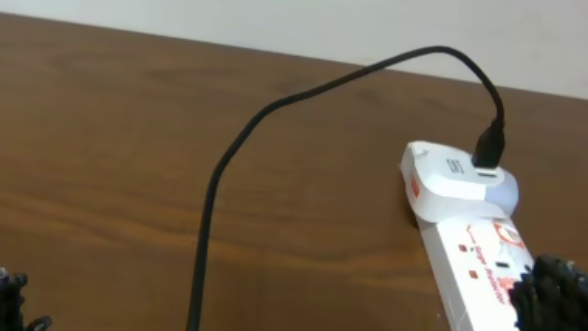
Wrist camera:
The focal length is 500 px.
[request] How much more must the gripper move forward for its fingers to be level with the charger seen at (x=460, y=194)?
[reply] 8.1 inches
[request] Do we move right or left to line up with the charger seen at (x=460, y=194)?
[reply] right
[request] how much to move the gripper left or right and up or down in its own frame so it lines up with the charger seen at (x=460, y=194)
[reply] right by 5.1 inches, down by 4.0 inches
